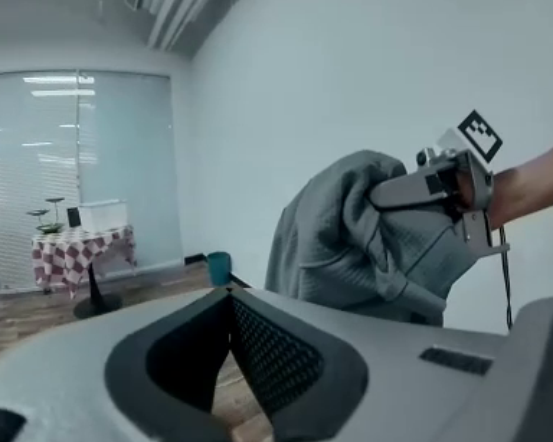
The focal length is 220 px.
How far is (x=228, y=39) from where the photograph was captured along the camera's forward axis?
62.11 inches

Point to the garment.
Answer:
(356, 241)

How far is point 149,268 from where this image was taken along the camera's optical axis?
2314 mm

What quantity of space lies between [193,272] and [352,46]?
8.220ft

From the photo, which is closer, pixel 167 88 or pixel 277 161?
pixel 277 161

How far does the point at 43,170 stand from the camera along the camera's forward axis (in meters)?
1.360

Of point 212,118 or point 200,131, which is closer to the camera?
point 212,118

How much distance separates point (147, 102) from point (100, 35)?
1.065 m

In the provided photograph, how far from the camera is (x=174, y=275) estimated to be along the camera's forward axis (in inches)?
90.16

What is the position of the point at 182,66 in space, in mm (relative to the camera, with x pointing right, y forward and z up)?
(-1142, 2157, 1972)

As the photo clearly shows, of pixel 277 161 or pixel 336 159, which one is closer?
pixel 336 159

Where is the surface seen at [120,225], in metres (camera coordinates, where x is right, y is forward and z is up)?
(-1.203, 1.426, -0.072)

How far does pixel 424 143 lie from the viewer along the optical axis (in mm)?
842

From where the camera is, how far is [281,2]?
42.99 inches

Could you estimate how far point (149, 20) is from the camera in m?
1.707

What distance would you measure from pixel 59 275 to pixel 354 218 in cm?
176.3

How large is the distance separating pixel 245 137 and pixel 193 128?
110.9 centimetres

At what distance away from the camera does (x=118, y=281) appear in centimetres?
200.0

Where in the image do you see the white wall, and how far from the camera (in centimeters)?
(342, 75), 101.5 centimeters
